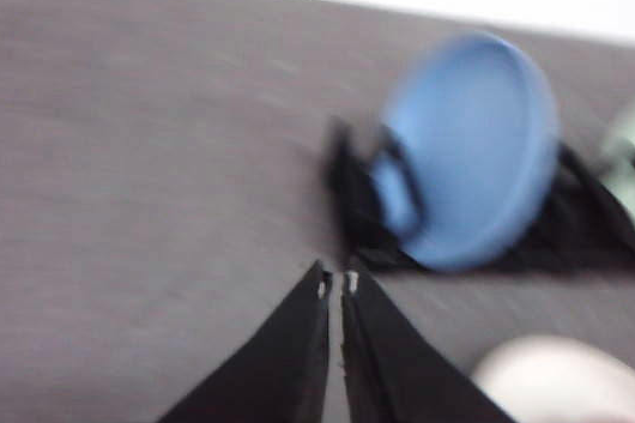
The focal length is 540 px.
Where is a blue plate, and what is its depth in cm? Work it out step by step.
Location: (471, 119)
Opposite edges: (413, 257), (517, 49)
Size in pixels = sqrt((517 - 413)**2 + (257 - 49)**2) = 233 px
Physical size ~ 19.1 cm
Depth = focal length * physical size / size in pixels = 540 * 19.1 / 233 = 44.3 cm
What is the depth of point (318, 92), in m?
0.668
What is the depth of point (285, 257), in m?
0.477
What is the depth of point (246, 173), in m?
0.544
